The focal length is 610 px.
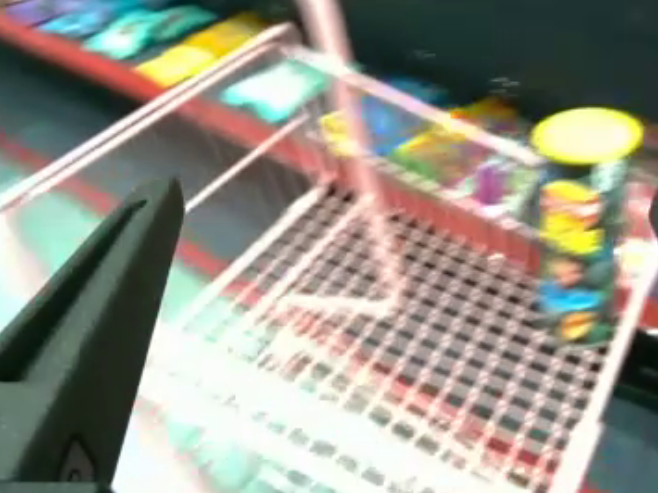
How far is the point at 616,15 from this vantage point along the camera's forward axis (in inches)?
31.30

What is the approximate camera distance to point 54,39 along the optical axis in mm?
1208

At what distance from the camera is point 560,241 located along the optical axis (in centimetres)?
46.7

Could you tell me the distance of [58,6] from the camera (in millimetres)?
1256

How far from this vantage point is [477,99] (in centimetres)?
100.2

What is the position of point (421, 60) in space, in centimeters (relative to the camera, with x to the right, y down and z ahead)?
(16.3, -32.5, 103.3)

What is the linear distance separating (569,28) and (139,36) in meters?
0.763

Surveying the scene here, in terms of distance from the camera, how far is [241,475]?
3.467 feet

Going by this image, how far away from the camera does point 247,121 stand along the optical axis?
3.196 feet

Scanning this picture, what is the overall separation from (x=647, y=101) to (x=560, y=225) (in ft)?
1.683

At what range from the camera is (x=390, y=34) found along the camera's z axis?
1042 millimetres

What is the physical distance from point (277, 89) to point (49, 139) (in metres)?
1.050

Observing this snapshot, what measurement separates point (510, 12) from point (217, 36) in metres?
0.546

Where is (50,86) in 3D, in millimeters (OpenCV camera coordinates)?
(-852, -496, 1914)

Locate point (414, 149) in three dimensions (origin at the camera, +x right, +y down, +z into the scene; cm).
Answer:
(12.5, -14.2, 86.8)

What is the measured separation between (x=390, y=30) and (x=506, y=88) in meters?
0.231

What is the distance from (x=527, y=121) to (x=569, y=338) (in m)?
0.521

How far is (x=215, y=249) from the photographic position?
4.364 ft
